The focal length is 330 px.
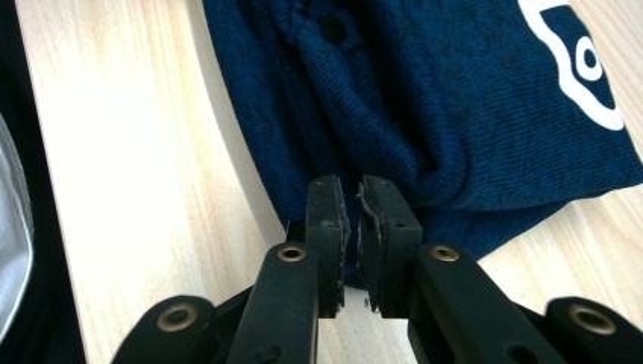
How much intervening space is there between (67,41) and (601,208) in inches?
11.12

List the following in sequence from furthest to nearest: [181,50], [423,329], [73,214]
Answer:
[181,50], [73,214], [423,329]

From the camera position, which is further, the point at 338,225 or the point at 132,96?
the point at 132,96

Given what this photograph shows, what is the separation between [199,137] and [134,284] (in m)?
0.064

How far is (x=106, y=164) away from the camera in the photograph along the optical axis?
0.132 m

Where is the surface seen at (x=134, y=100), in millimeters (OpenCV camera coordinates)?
(-80, -35, 141)

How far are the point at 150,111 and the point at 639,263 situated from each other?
10.32 inches

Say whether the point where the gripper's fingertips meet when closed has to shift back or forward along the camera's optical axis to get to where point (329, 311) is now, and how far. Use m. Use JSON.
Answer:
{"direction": "back", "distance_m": 0.033}

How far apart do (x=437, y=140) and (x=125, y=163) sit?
4.78 inches

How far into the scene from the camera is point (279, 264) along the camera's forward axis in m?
0.069

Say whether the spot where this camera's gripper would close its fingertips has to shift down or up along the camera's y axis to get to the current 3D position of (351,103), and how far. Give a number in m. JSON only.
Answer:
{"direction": "up", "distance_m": 0.035}

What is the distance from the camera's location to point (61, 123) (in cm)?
13.2

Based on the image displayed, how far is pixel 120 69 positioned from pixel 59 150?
1.69 inches

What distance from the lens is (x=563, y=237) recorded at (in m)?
0.173

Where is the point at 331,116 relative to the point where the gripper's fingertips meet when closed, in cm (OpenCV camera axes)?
(-0.5, -3.3, 0.8)

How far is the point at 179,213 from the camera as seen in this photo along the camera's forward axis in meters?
0.133

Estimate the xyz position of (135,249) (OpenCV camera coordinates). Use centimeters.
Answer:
(-7.1, 2.6, 12.5)

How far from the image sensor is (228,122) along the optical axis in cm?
14.7

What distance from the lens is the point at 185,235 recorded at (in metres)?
0.131

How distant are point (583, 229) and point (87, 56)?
260 millimetres

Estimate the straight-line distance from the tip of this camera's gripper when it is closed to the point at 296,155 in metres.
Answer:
0.036

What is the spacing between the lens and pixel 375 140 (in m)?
0.112

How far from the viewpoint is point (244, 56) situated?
0.468 ft

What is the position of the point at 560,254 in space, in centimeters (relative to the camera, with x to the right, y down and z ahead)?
(12.5, 3.7, 17.0)

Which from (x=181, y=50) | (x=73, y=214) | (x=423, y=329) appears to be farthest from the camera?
(x=181, y=50)

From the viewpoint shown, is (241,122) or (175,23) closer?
(241,122)

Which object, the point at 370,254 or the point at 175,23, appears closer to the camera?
the point at 370,254
